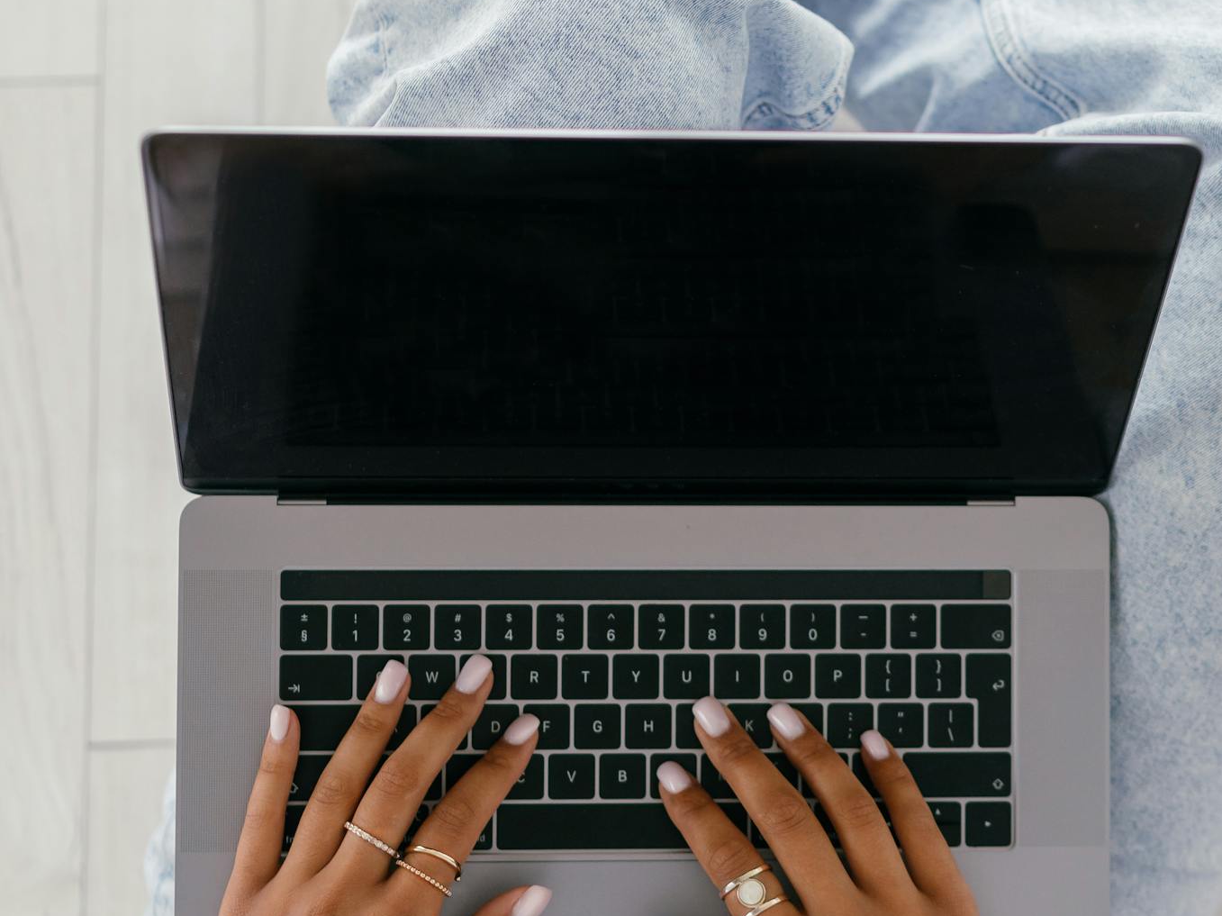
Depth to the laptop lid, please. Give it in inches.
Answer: 31.1 inches.
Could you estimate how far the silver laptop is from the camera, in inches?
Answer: 32.7 inches.
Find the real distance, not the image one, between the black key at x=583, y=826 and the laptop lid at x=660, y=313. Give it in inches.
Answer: 7.8 inches.
